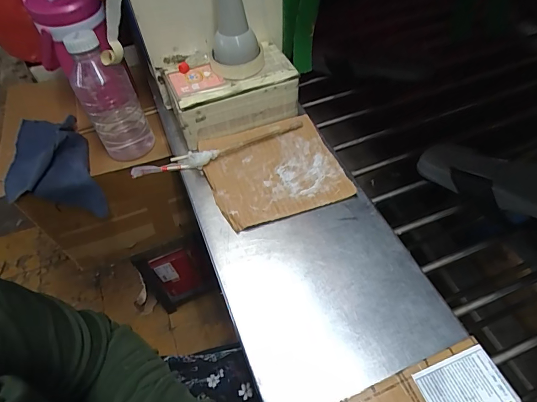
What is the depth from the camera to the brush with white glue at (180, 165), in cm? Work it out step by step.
Edges: (131, 169), (216, 157)
True span across the line of sight ≈ 13.1 cm
Span in pixels = √((216 - 131)² + (169 - 157)²) = 86 px
Focal length ≈ 360 px
Distance = focal length · true span / span in pixels = 360 · 13.1 / 86 = 54.8 cm
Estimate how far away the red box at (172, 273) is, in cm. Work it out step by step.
Edges: (150, 268), (196, 251)
True span across the line of sight ≈ 14.7 cm
Span in pixels = √((196 - 150)² + (268 - 251)²) = 49 px
Distance = focal length · true span / span in pixels = 360 · 14.7 / 49 = 108.0 cm
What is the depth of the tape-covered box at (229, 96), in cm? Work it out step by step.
Edges: (173, 111), (298, 73)
True span across the line of sight ≈ 20.9 cm
Span in pixels = √((298 - 173)² + (111 - 73)²) = 131 px
Distance = focal length · true span / span in pixels = 360 · 20.9 / 131 = 57.4 cm
